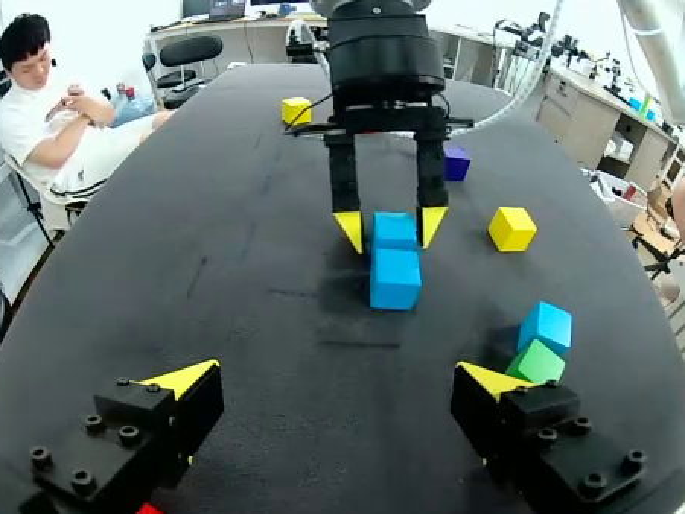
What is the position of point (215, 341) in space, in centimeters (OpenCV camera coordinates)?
(-8.4, 5.6, 19.6)

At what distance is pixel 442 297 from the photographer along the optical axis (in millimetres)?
234

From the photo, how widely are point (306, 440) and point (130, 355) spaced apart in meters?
0.132

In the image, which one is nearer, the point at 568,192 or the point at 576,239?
the point at 576,239

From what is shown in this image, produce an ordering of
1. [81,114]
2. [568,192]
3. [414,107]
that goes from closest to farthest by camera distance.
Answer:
[414,107], [568,192], [81,114]

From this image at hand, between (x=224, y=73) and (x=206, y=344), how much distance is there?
2.143 feet

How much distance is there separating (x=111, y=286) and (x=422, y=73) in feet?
0.888

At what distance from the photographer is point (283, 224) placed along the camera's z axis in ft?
0.905

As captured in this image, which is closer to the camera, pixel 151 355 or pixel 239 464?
pixel 239 464

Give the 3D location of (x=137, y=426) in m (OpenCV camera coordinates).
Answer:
(-0.051, 0.043, 0.060)

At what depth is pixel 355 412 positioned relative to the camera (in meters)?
0.172

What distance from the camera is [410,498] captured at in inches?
5.41

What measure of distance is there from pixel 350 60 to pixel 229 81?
53.7 centimetres

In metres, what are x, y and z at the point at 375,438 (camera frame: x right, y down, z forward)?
(0.019, 0.104, 0.162)

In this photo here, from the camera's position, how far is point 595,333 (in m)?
0.212

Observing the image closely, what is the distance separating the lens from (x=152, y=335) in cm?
19.2

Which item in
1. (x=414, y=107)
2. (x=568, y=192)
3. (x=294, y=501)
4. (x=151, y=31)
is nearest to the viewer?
(x=294, y=501)

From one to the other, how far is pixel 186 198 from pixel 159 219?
0.123 ft

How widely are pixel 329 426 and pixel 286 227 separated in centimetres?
16.9

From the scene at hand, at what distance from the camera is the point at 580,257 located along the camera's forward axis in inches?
10.83

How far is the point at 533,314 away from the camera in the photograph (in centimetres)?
20.0

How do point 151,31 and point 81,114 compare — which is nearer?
point 81,114

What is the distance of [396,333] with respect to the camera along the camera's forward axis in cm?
21.1
